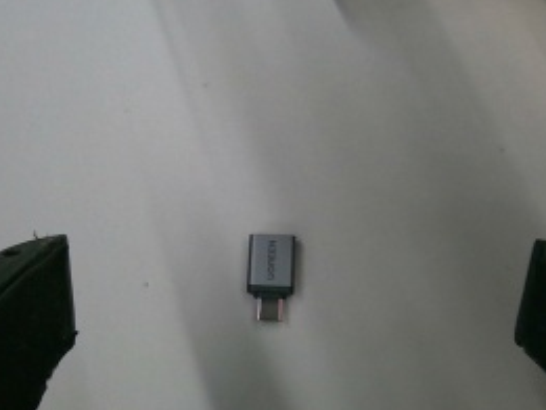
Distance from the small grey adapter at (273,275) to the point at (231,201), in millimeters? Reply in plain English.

The Euclidean distance from the point at (231,201) to the small grey adapter at (273,275) measures 30 mm.

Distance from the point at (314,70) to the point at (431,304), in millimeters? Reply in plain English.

The Euclidean distance from the point at (431,304) to the point at (314,70) measures 90 mm.

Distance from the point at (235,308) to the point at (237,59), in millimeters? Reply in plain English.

The Euclidean distance from the point at (237,59) to the point at (235,308) measures 90 mm.

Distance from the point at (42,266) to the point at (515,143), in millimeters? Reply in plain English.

The Euclidean distance from the point at (515,143) to the point at (42,266) measures 150 mm.

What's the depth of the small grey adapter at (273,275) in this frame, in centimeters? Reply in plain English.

Measured from the camera, the small grey adapter at (273,275) is 13.8 cm away.

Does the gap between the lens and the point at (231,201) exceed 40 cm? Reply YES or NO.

NO

